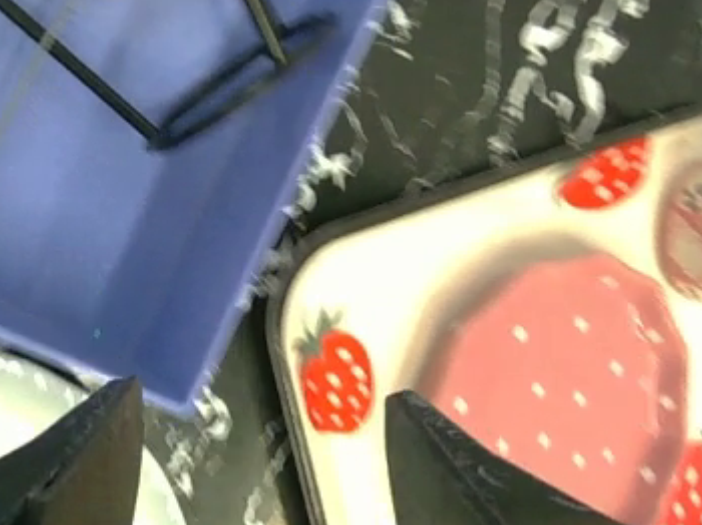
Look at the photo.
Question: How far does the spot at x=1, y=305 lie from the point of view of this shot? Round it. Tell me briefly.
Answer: That's 27 cm.

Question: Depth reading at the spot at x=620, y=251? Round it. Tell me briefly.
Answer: About 46 cm from the camera.

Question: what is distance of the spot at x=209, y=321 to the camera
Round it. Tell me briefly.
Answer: Its depth is about 27 cm.

